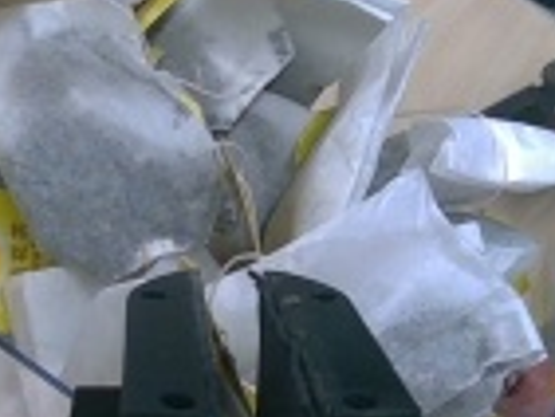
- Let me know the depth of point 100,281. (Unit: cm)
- 15.5 cm
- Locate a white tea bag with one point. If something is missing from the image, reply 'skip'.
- 427,293
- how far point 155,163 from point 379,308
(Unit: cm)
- 4.9 cm
